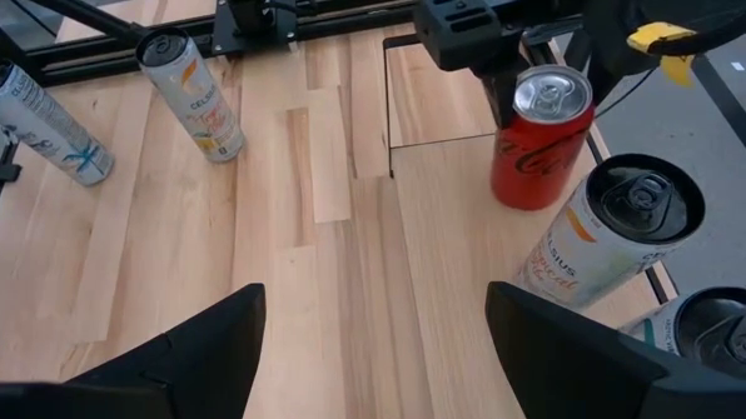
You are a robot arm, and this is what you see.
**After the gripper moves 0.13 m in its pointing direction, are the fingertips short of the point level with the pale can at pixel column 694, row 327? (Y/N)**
N

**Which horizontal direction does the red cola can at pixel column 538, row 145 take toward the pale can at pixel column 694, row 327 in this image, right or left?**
right

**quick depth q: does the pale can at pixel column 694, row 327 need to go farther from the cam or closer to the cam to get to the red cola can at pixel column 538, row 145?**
farther

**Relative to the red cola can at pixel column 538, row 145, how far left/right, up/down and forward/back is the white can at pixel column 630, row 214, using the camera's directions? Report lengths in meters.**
0.010 right, then 0.052 down, then 0.079 back

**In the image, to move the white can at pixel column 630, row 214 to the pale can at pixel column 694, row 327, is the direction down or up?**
down

